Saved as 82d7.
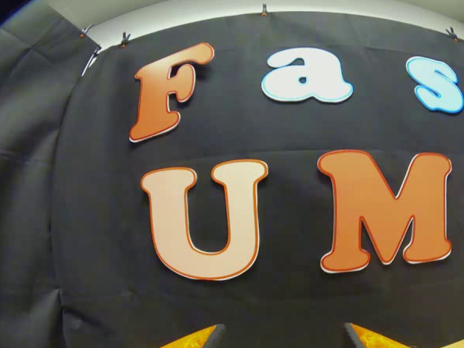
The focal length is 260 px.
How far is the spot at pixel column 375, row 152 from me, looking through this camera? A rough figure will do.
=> About 19 in
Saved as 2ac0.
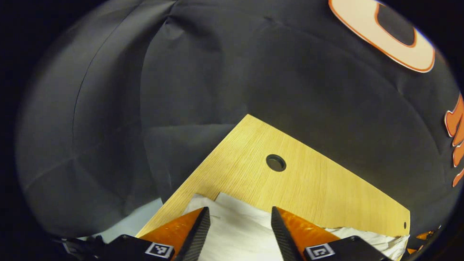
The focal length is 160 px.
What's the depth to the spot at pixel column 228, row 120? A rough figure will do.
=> About 21 in
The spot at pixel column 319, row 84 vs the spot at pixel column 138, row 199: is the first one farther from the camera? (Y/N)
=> N
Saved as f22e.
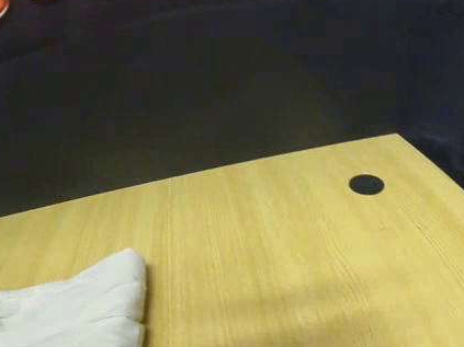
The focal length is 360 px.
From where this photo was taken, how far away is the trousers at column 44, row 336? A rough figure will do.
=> About 13 in
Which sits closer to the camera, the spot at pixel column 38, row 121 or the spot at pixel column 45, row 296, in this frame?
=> The spot at pixel column 45, row 296
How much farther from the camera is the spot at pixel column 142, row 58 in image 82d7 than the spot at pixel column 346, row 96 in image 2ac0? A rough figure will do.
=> 16 in
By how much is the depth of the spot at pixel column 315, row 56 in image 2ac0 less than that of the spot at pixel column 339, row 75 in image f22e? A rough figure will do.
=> 8 in
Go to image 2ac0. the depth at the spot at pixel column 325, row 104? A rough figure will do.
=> About 15 in
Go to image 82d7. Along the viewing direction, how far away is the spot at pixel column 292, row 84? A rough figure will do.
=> About 23 in
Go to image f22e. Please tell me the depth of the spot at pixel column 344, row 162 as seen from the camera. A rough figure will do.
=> About 22 in
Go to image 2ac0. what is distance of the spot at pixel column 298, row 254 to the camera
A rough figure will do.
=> About 2 in
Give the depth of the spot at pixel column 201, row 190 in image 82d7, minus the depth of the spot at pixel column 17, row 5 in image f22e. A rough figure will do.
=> 8 in
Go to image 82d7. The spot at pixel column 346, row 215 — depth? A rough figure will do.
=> About 19 in
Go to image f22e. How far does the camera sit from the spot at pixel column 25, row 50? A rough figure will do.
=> About 16 in
